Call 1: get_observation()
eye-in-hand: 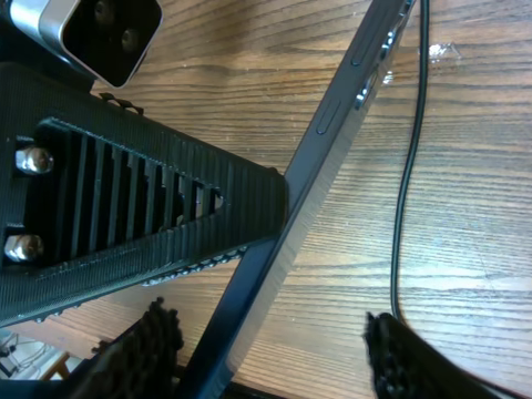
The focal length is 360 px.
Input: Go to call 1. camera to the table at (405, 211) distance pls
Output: The table at (405, 211) sits about 10.1 inches away.
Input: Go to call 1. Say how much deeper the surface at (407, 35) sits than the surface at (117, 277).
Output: The gap is 4.8 inches.
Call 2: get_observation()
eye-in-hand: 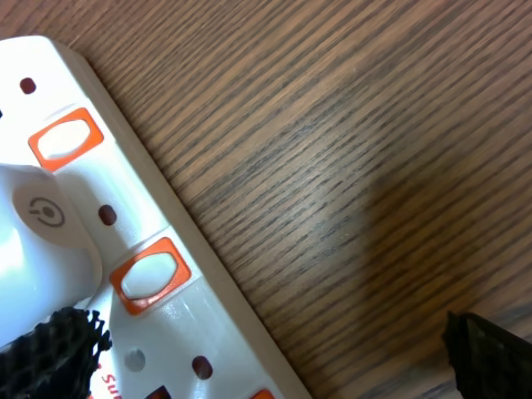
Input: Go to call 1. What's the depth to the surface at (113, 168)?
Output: About 3.6 inches.
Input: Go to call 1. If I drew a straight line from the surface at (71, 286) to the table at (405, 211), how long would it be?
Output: That's roughly 8.9 inches.
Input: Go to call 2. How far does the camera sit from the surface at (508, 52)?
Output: The surface at (508, 52) sits about 4.2 inches away.
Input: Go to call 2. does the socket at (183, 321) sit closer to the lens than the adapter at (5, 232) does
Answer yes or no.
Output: no
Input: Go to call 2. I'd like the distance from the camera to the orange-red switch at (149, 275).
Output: It's about 4.4 inches away.
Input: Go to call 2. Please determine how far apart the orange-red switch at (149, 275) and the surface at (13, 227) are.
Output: About 1.5 inches.
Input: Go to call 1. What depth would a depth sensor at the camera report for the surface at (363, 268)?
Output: I'd say 11.5 inches.
